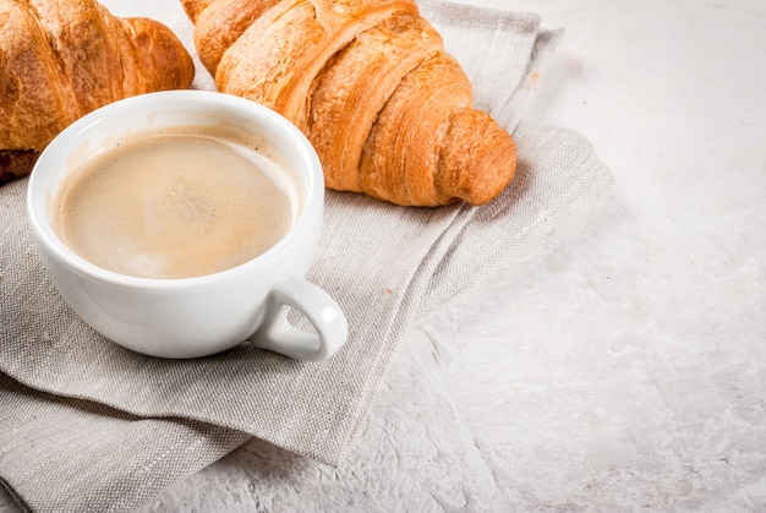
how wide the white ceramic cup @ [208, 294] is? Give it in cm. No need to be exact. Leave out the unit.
9
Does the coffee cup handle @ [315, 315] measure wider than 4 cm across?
No
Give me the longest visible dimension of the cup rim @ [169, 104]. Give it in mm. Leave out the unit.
96
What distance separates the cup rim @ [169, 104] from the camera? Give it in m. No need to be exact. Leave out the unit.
0.46
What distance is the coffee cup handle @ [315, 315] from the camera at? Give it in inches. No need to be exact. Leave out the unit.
16
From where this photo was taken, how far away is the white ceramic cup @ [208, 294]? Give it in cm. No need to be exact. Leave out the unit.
40
